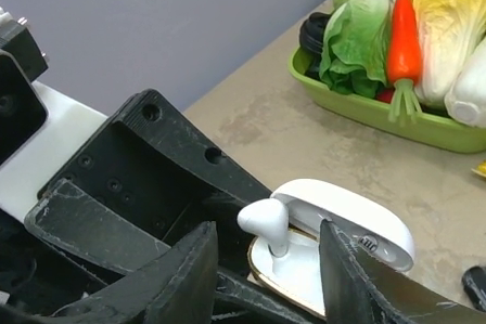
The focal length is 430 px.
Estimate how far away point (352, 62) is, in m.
0.521
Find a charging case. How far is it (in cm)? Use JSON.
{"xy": [314, 202], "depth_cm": 14.1}
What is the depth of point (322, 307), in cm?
14.3
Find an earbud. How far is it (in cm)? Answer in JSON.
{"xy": [264, 218], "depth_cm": 14.6}
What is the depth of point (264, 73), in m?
0.804
